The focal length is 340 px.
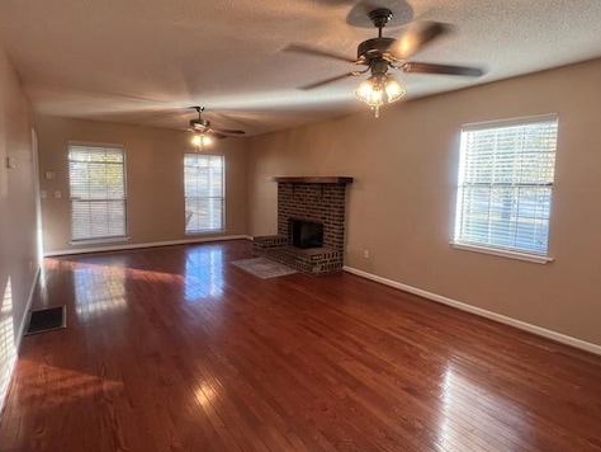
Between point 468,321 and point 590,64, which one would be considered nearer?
point 590,64

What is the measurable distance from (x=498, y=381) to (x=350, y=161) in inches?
137

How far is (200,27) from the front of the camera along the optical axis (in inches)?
87.8

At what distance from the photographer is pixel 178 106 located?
467 cm

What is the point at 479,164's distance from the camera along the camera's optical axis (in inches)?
138

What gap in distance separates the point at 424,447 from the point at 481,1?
2450 millimetres

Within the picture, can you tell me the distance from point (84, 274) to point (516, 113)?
225 inches

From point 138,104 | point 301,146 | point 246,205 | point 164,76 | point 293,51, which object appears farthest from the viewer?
point 246,205

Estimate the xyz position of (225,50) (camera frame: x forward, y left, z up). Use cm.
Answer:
(261, 58, 137)

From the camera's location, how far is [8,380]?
7.81 ft

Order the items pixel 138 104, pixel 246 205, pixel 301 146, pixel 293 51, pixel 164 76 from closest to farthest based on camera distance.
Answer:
pixel 293 51 → pixel 164 76 → pixel 138 104 → pixel 301 146 → pixel 246 205

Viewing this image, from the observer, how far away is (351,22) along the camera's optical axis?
2055mm

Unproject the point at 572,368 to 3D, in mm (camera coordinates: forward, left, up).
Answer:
(2527, -2071, -1077)

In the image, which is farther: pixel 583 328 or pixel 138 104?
pixel 138 104

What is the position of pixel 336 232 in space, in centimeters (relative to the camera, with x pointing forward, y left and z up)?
(531, -58, -10)

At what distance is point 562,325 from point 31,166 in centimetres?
609

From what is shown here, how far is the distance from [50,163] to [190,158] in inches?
93.3

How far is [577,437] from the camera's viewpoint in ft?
6.09

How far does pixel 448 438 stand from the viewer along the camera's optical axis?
1.87m

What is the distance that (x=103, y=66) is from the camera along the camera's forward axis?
3.07 meters

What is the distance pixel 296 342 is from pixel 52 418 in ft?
5.47

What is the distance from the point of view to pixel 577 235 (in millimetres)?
2788

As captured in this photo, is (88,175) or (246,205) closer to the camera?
(88,175)
